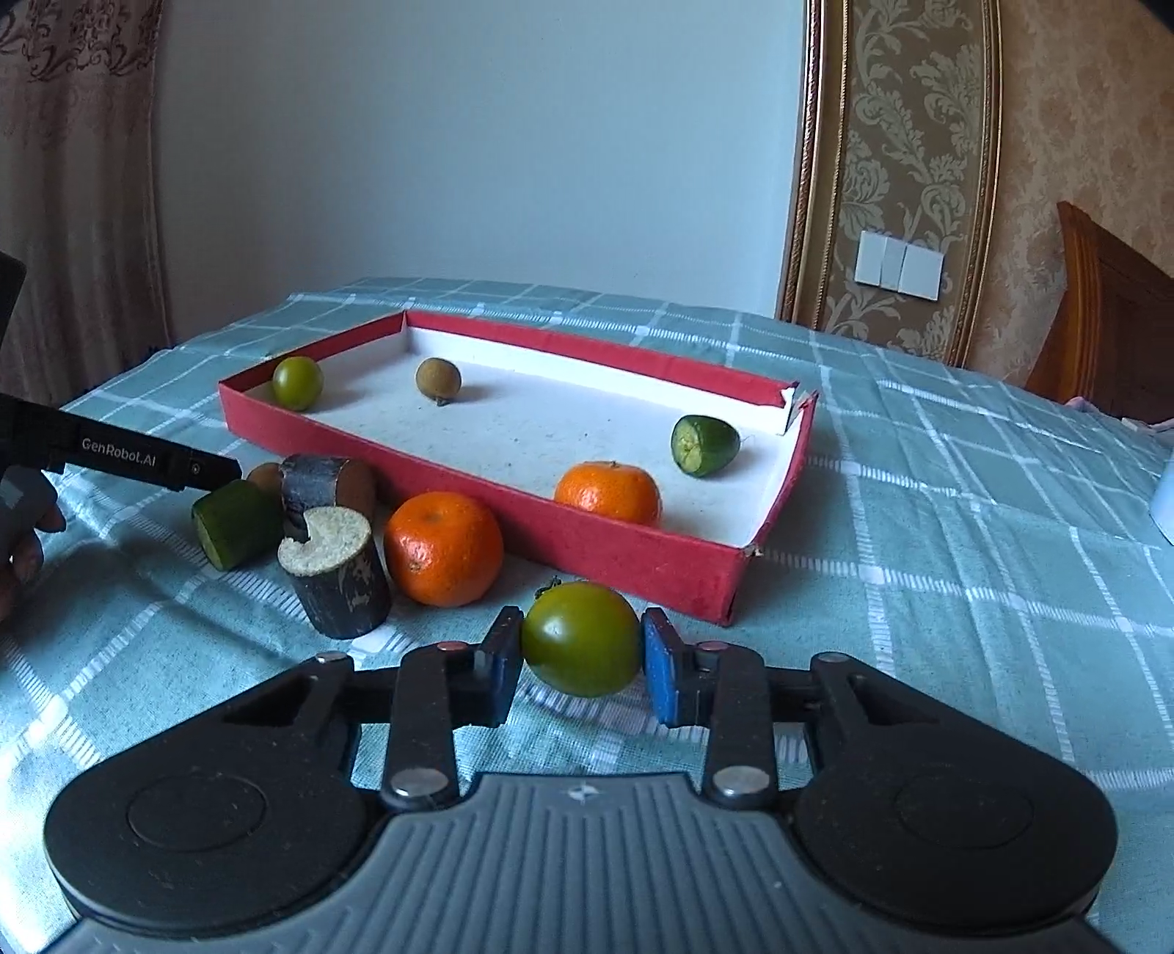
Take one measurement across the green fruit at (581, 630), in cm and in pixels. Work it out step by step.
True size ~ 2.9 cm
Endpoints: (581, 581), (581, 696)
Size in pixels = 696 - 581 = 115 px
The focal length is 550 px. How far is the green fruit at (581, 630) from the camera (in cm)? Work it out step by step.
Depth = focal length * true size / size in pixels = 550 * 2.9 / 115 = 13.9 cm
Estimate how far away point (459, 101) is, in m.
0.739
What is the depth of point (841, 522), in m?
0.260
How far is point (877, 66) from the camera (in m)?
0.591
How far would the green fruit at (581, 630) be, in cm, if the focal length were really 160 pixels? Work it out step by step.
Depth = focal length * true size / size in pixels = 160 * 2.9 / 115 = 4.0 cm
